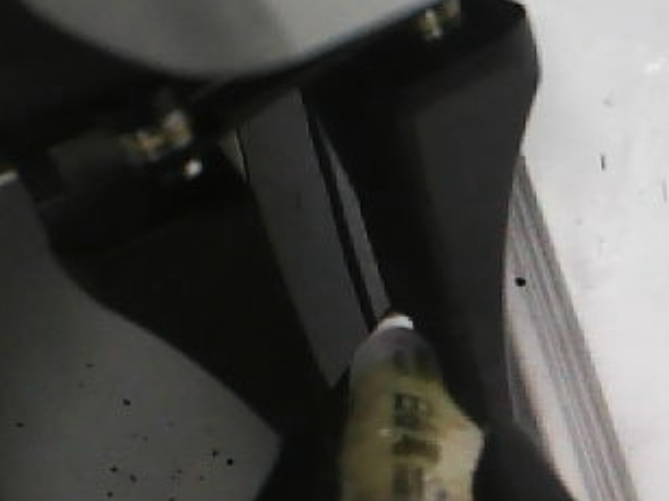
<question>What distance is there between the surface at [546, 31] and the surface at [659, 189] (centimetres)?</question>
<answer>6.0 centimeters</answer>
<question>how far the surface at [398, 402] from the surface at [185, 324]
(Unit: centimetres)</question>
<answer>3.0 centimeters</answer>
<question>Find the depth of the surface at [383, 374]. (Unit: centimetres)</question>
<answer>15.0 centimeters</answer>
<question>Checking: how far is the surface at [626, 374] from my camera right now (centimetres)?</question>
<answer>26.9 centimeters</answer>
<question>the surface at [546, 31] further from lens than the surface at [398, 402]</question>
<answer>yes</answer>
<question>Is it the case that the surface at [185, 324] lies farther from the camera than the surface at [659, 189]?</question>
<answer>no</answer>
<question>The surface at [229, 217] — depth (centimetres)?</question>
<answer>12.5 centimeters</answer>
